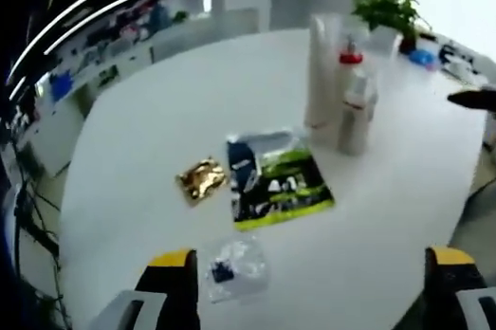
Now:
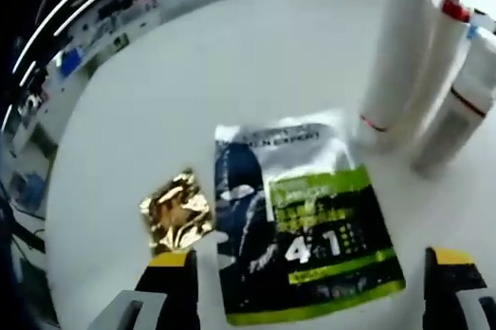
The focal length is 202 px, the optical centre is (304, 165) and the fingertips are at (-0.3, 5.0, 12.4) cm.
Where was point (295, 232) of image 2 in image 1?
[273, 179]
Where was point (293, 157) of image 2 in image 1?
[271, 147]
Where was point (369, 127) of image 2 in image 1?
[309, 127]
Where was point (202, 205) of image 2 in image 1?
[221, 172]
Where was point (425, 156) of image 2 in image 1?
[341, 140]
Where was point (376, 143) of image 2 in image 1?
[313, 135]
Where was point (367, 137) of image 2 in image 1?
[309, 133]
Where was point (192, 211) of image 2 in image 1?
[214, 176]
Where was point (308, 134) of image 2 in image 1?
[279, 135]
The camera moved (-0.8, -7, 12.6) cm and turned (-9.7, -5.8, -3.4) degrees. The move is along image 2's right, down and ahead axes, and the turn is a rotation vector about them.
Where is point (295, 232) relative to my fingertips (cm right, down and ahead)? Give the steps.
Match in image 1: (273, 179)
Lens distortion: small
Corrected for the turn = (273, 179) rotated by (9.7, 5.8, 3.4) degrees = (294, 143)
Disparity in y = 143 - 232 = -89 px
Pixels from centre = 143 - 165 = -22 px
Depth = (focal length * move down - pixels from centre * move ahead) / disparity = (202 * (-7) - (-22) * 12.6) / (-89) = (-1414 - (-277.2)) / (-89) = -1136.8 / (-89) = 12.8 cm
Right of the camera: about -0.6 cm
Down from the camera: about 4.4 cm
Offset = (right, down, depth) - fingertips = (-0.6, 4.4, 12.8) - (-0.3, 5.0, 12.4) = (-0.3, -0.6, 0.4) cm
Between the fingers? yes
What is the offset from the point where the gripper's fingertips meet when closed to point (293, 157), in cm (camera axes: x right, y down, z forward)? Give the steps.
Match in image 1: (271, 147)
Lens distortion: small
Corrected for the turn = (271, 147) rotated by (9.7, 5.8, 3.4) degrees = (293, 111)
Disparity in y = 111 - 157 = -46 px
Pixels from centre = 111 - 165 = -54 px
Depth = (focal length * move down - pixels from centre * move ahead) / disparity = (202 * (-7) - (-54) * 12.6) / (-46) = (-1414 - (-680.4)) / (-46) = -733.6 / (-46) = 15.9 cm
Right of the camera = (x - centre x) * depth / focal length = (293 - 304) * 15.9 / 202 = -0.9 cm
Down from the camera = (y - centre y) * depth / focal length = (157 - 165) * 15.9 / 202 = -0.6 cm
Offset = (right, down, depth) - fingertips = (-0.9, -0.6, 15.9) - (-0.3, 5.0, 12.4) = (-0.6, -5.6, 3.5) cm
Between the fingers? no
